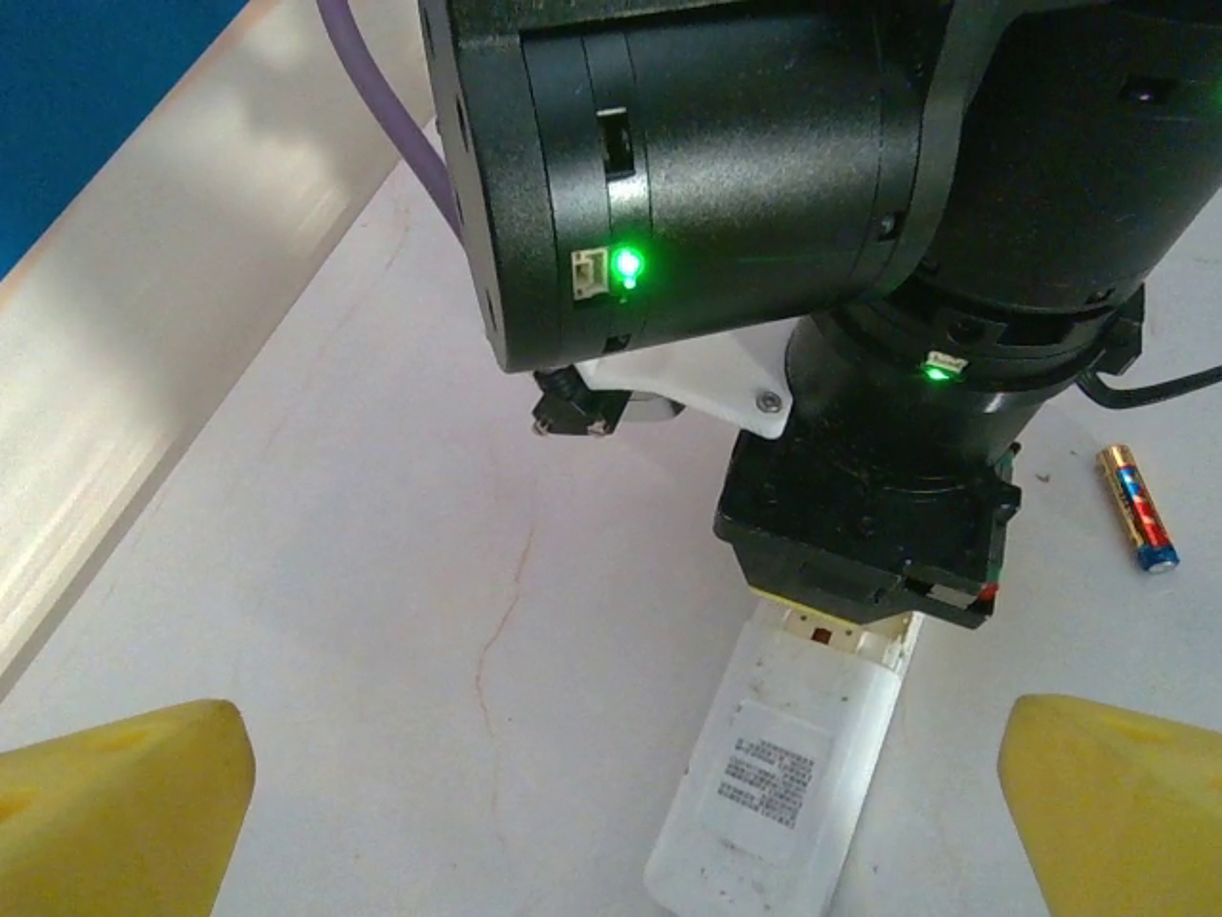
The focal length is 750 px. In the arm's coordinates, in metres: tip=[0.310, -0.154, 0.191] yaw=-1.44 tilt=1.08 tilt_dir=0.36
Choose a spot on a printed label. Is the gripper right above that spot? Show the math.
Printed label: at (764, 774)
Going straight down, the gripper lands at: (861, 859)
Offset right in the picture ≈ -0.024 m
Offset up in the picture ≈ 0.025 m
Picture right, in the arm's axes = (cos(yaw), sin(yaw)) = (cos(-1.44), sin(-1.44)) = (0.130, -0.991)
Picture up, in the arm's axes = (-sin(yaw), cos(yaw)) = (0.991, 0.130)
Move = offset right * picture right + offset up * picture up = -0.024 * (0.130, -0.991) + 0.025 * (0.991, 0.130) = (0.022, 0.027) m
Goal = tip + move = (0.310, -0.154) + (0.022, 0.027) = (0.332, -0.127) m
Length of the move = sqrt(0.022^2 + 0.027^2) = 0.035 m
Lined up (within 0.02 m)? 0.035 >= 0.02, so no
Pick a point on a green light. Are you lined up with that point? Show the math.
Green light: at (627, 268)
Going straight down, the gripper lands at: (861, 859)
Offset right in the picture ≈ 0.014 m, ignoring height (the point only appears left of the landing spot because of the viewpoint)
Offset up in the picture ≈ 0.049 m
Picture right, in the arm's axes = (cos(yaw), sin(yaw)) = (cos(-1.44), sin(-1.44)) = (0.130, -0.991)
Picture up, in the arm's axes = (-sin(yaw), cos(yaw)) = (0.991, 0.130)
Move = offset right * picture right + offset up * picture up = 0.014 * (0.130, -0.991) + 0.049 * (0.991, 0.130) = (0.050, -0.008) m
Goal = tip + move = (0.310, -0.154) + (0.050, -0.008) = (0.360, -0.162) m
Length of the move = sqrt(0.050^2 + (-0.008)^2) = 0.051 m
Lined up (within 0.02 m)? 0.051 >= 0.02, so no
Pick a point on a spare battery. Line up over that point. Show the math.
Spare battery: at (1137, 507)
Going straight down, the gripper lands at: (861, 859)
Offset right in the picture ≈ 0.104 m
Offset up in the picture ≈ 0.094 m
Picture right, in the arm's axes = (cos(yaw), sin(yaw)) = (cos(-1.44), sin(-1.44)) = (0.130, -0.991)
Picture up, in the arm's axes = (-sin(yaw), cos(yaw)) = (0.991, 0.130)
Move = offset right * picture right + offset up * picture up = 0.104 * (0.130, -0.991) + 0.094 * (0.991, 0.130) = (0.107, -0.091) m
Goal = tip + move = (0.310, -0.154) + (0.107, -0.091) = (0.417, -0.245) m
Length of the move = sqrt(0.107^2 + (-0.091)^2) = 0.140 m
Lined up before moving (within 0.02 m)? 0.140 >= 0.02, so no
